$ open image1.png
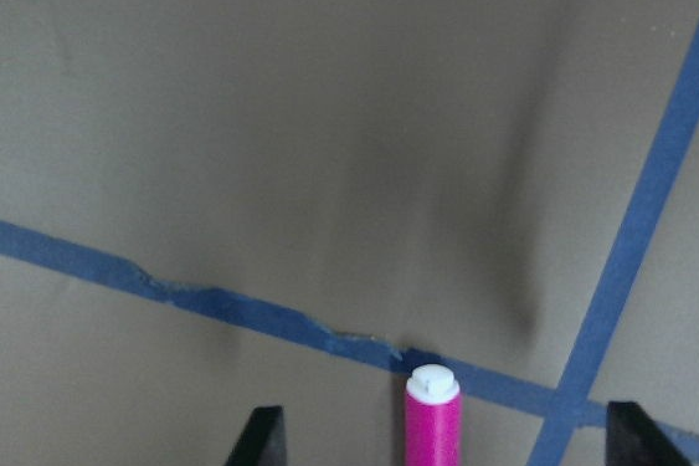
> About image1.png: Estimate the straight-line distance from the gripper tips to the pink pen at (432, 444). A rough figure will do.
That's about 11 millimetres.
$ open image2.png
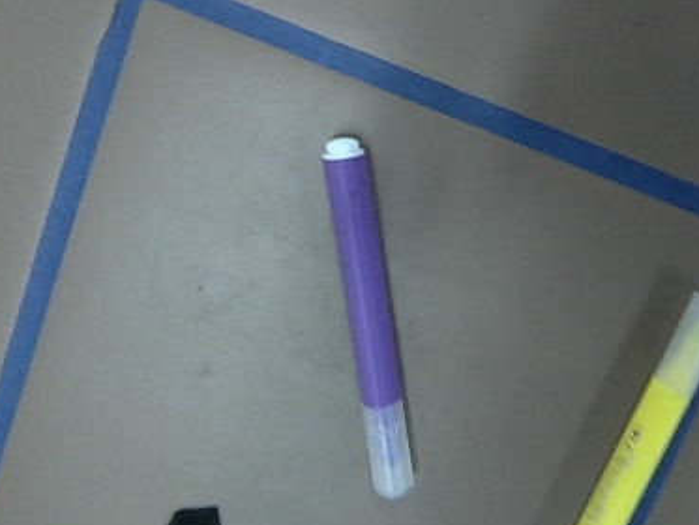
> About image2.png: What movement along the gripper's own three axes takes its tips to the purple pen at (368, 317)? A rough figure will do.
30 millimetres left, 2 millimetres up and 154 millimetres forward in the gripper frame.
